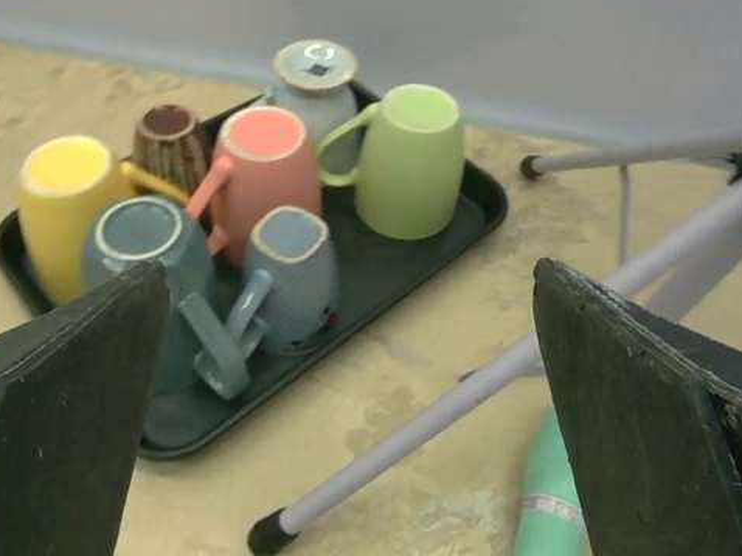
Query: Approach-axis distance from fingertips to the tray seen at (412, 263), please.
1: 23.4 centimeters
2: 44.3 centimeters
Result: 1
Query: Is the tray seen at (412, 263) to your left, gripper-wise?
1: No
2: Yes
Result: 1
